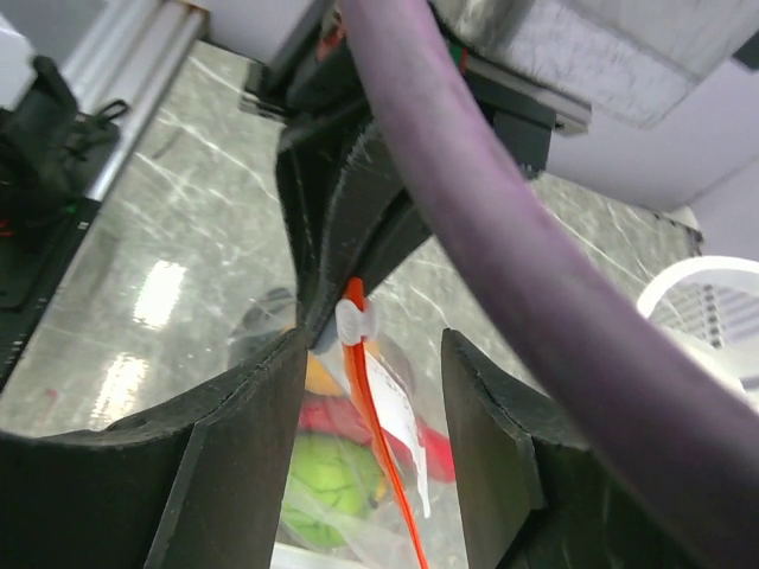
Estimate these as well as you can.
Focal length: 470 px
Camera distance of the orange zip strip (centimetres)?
17.0
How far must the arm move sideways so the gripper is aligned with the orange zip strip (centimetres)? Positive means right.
-0.7
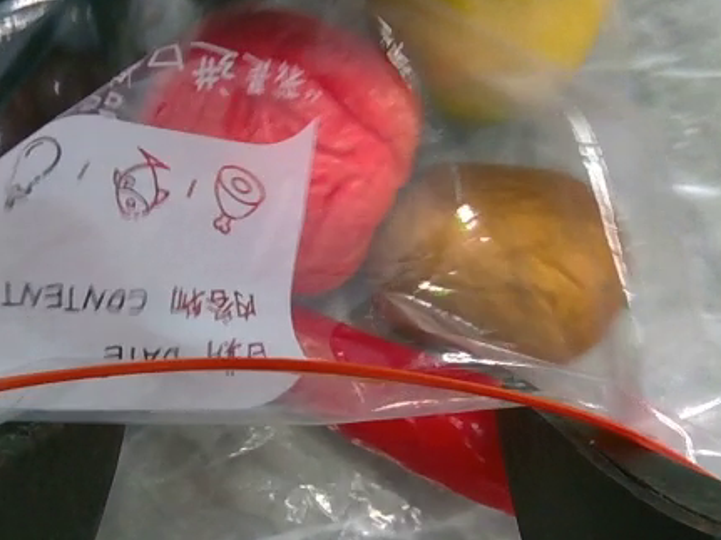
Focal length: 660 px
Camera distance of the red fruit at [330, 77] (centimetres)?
14.3
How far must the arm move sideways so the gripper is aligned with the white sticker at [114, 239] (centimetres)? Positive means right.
-3.3
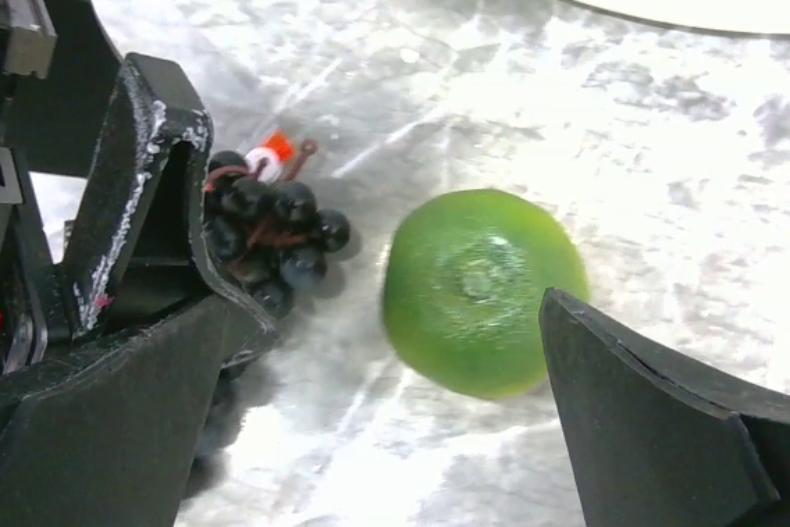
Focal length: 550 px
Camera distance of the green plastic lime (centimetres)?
17.8
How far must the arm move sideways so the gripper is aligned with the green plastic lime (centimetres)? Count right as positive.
2.9
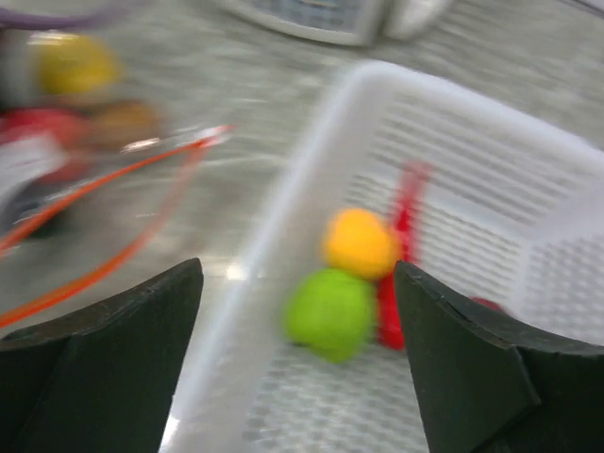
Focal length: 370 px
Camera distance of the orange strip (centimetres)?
37.1
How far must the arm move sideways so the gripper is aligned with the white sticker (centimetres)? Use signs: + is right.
-19.7
